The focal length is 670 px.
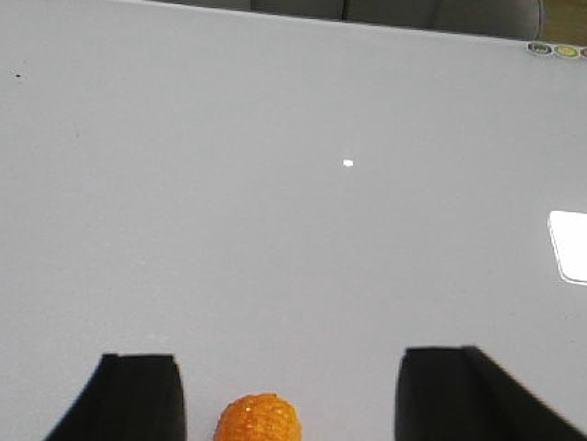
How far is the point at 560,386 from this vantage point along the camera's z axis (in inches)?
16.47

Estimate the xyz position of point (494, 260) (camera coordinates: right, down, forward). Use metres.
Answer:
(0.146, 0.029, 0.494)

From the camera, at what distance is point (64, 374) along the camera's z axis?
0.395 meters

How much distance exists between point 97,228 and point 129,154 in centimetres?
9.1

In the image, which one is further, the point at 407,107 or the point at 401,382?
the point at 407,107

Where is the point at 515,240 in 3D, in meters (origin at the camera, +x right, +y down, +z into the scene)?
(0.167, 0.015, 0.513)

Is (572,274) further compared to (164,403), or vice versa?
(572,274)

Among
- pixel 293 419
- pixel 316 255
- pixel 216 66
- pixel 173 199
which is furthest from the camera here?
pixel 216 66

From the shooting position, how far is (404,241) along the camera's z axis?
1.648 ft

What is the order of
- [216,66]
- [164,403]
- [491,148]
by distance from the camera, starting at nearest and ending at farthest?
[164,403], [491,148], [216,66]

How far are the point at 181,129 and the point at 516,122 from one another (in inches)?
12.18

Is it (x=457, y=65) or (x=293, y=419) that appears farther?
(x=457, y=65)

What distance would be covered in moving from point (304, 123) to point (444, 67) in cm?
18.7

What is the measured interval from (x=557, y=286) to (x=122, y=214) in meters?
0.317

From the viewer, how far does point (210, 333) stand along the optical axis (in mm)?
425

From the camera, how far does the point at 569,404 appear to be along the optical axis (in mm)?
409

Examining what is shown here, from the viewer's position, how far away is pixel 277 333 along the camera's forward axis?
1.408 ft

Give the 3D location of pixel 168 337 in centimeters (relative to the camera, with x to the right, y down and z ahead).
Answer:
(-7.8, 7.3, 42.0)

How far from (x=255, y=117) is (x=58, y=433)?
0.532m

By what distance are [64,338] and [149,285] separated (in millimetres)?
65

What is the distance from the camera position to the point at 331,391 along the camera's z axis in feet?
1.316

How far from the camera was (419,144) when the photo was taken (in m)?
0.596

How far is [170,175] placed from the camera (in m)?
0.537
